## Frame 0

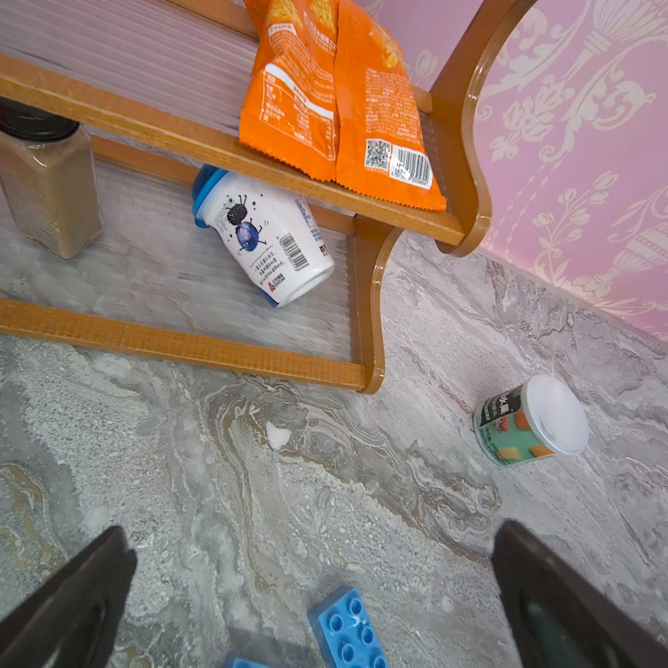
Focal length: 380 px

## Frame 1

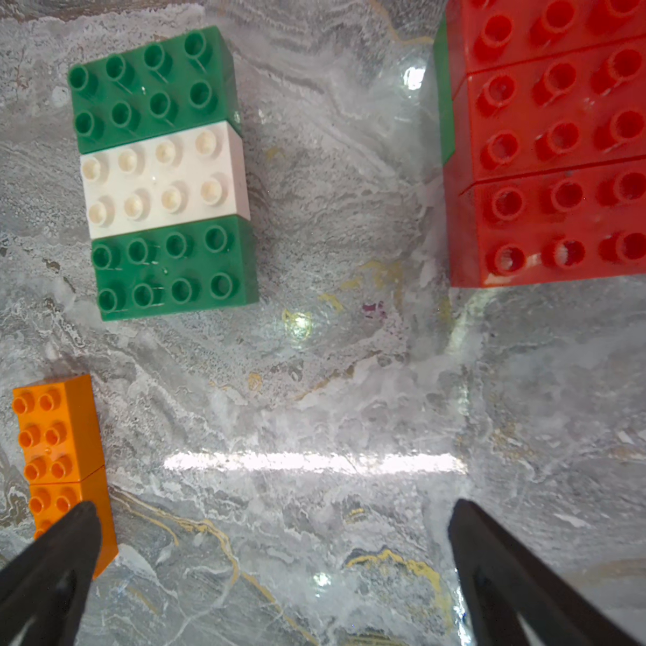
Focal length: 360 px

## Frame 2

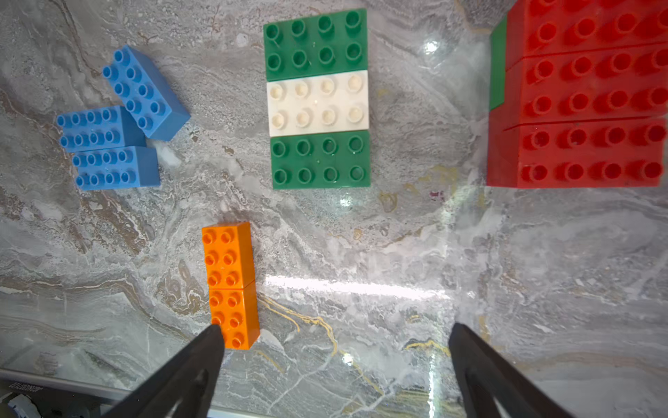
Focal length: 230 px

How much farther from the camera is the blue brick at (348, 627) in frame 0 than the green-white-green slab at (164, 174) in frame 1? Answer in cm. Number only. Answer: 9.6
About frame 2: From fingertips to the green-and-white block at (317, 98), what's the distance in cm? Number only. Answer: 12.2
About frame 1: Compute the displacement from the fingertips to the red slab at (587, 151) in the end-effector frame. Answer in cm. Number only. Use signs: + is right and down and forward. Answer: 9.5, -8.0, 5.8
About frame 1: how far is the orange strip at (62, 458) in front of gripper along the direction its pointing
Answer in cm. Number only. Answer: 7.0
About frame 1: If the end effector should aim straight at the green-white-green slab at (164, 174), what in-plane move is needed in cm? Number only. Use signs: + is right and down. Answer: -4.2, -7.1
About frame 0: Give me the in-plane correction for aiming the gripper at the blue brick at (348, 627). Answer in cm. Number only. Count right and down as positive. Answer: 2.2, 17.6
